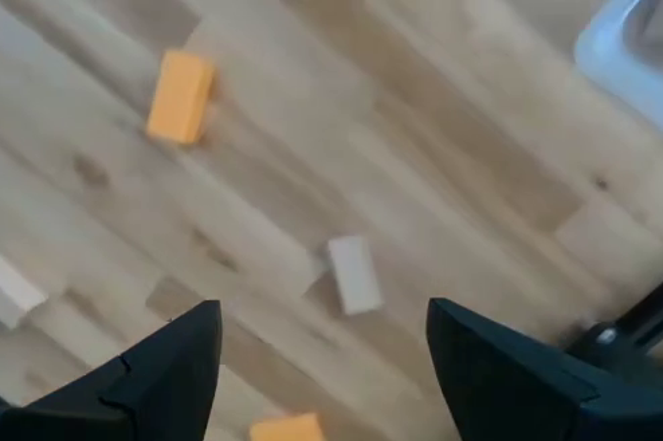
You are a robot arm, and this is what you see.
**If you cut the picture in two and binned the half with the orange block at pixel [179, 95], which half, left or right, did you bin?**
left

**Shifting the plain wood block at pixel [352, 275] which way, left or right in the camera view, would widen the horizontal gap between it and the orange block at pixel [179, 95]?**
right

